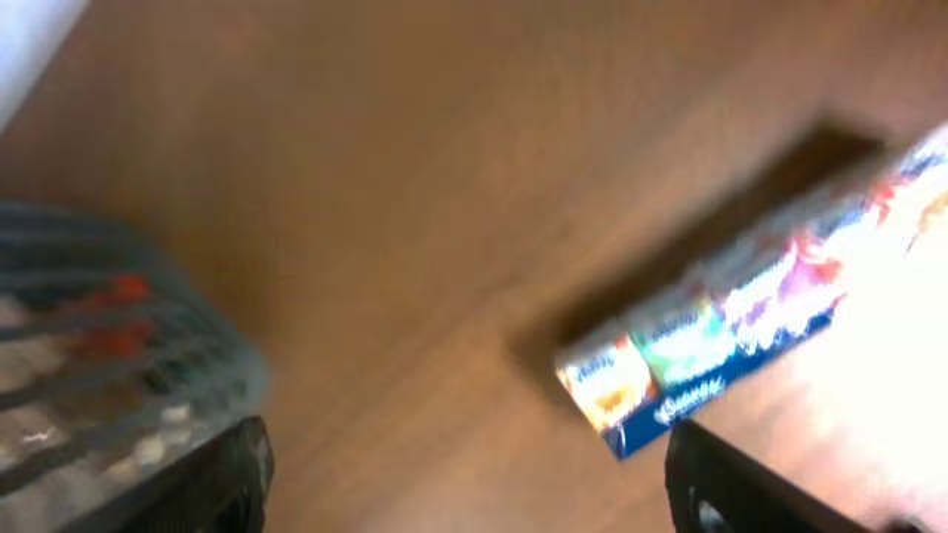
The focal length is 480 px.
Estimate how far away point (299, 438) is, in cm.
40.3
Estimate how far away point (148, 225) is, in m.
0.401
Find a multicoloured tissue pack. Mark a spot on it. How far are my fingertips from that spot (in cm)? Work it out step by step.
Where the fingertips would meet: at (468, 442), depth ≈ 9.5 cm
Multicoloured tissue pack: at (751, 301), depth ≈ 27.6 cm
Ahead = object depth - fingertip depth = 27.6 - 9.5 = 18.1 cm
Right of the fingertips ≈ 16.3 cm
Down from the fingertips ≈ -1.4 cm
Total distance = √(ahead² + right² + down²) = √(18.1² + 16.3² + (-1.4)²) = 24.4 cm
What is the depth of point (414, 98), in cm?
35.6
